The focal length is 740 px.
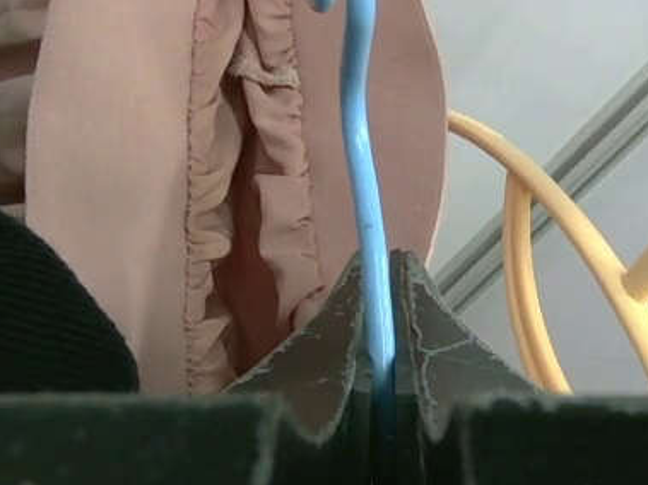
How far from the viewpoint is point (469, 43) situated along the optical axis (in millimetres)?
448

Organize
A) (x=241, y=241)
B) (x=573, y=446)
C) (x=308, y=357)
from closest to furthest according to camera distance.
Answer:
(x=573, y=446)
(x=308, y=357)
(x=241, y=241)

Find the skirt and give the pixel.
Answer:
[134, 108]

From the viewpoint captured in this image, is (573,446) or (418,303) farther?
(418,303)

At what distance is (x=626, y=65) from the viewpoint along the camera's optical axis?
519mm

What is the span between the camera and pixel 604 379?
546 millimetres

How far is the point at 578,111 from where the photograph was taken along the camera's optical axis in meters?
0.539

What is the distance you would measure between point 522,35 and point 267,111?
314 mm

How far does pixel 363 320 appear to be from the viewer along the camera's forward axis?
0.103 m

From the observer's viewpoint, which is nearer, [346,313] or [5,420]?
[5,420]

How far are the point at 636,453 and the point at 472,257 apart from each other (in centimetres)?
59.6

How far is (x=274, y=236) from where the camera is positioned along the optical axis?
0.636 feet

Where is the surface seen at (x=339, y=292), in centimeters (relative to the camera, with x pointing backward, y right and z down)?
(-11.6, 0.3, 0.8)

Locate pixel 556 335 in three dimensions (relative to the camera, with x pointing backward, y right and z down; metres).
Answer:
(-0.577, 0.184, 0.073)

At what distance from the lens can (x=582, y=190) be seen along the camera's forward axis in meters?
0.575

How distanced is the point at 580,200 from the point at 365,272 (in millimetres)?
498

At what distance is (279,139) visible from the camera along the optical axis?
0.646 feet

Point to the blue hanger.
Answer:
(354,24)

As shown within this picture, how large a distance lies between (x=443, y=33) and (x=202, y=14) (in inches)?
10.64
